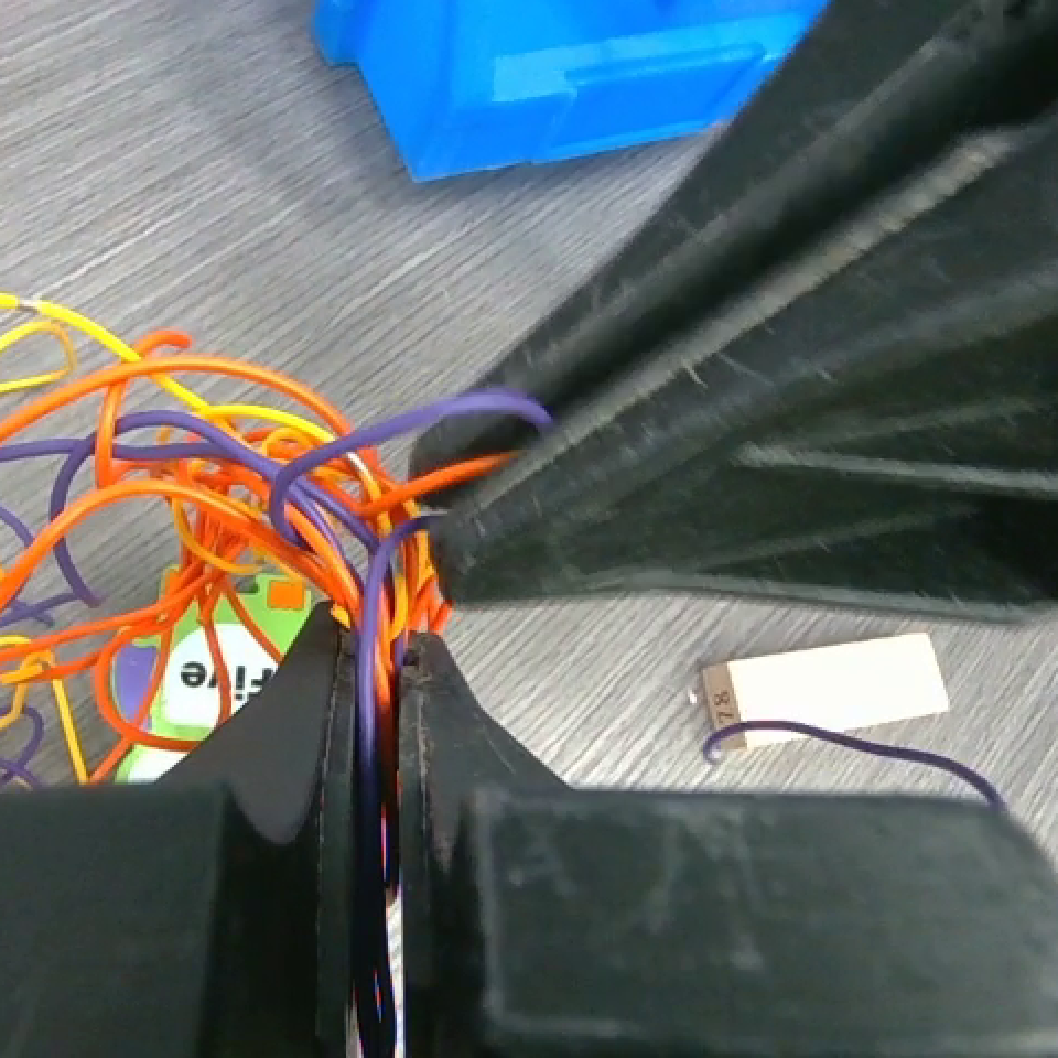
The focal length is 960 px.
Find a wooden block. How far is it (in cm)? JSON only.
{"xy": [854, 684], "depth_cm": 27.9}
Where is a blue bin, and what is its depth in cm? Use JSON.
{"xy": [510, 82], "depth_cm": 25.4}
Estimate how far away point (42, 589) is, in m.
0.235
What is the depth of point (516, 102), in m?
0.256
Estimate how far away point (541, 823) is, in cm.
3.7
